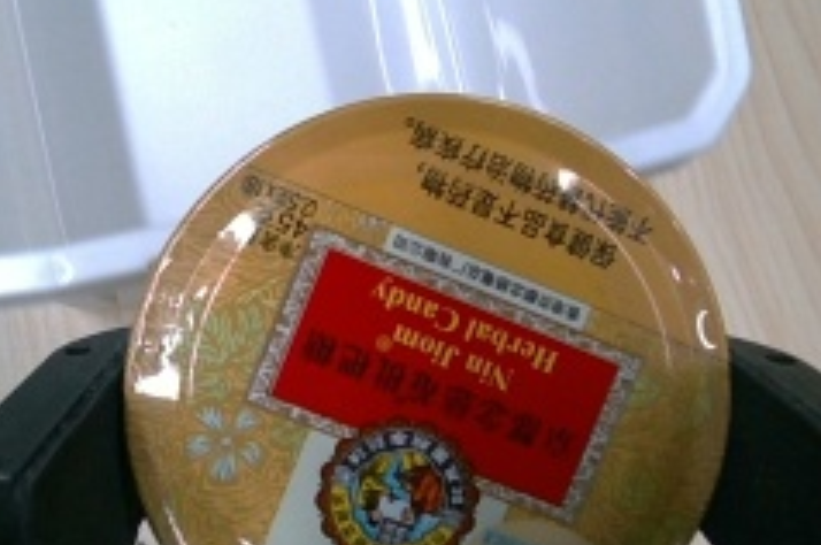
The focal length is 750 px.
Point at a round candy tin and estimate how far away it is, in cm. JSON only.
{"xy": [429, 353], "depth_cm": 8.3}
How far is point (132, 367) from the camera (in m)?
0.083
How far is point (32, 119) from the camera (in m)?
0.255
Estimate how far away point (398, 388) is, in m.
0.083
